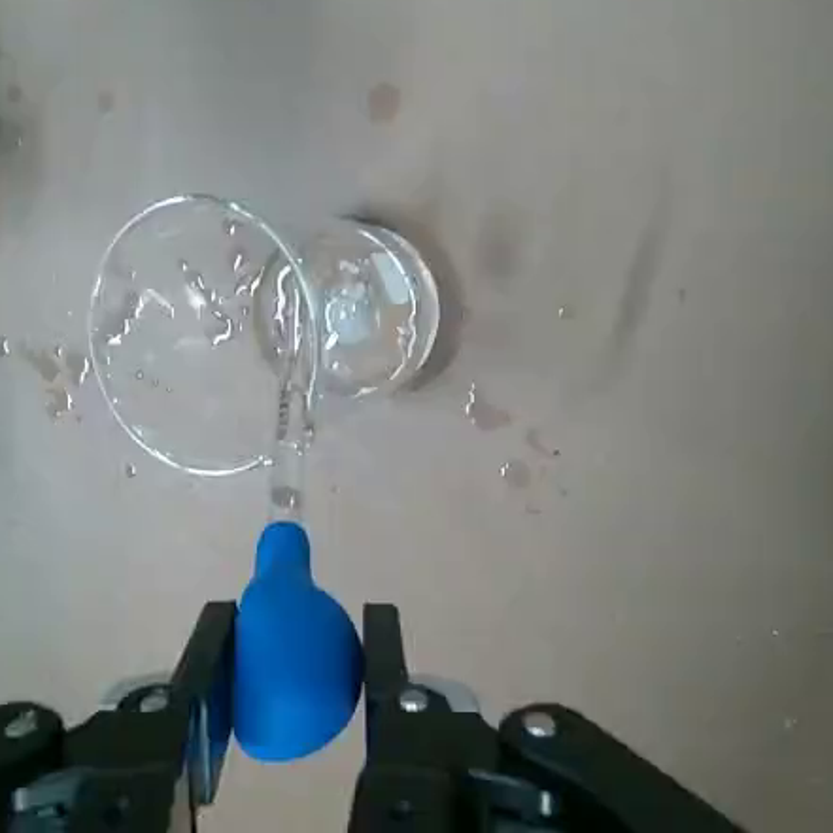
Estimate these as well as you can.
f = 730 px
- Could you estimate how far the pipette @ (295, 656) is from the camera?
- 5.2 in
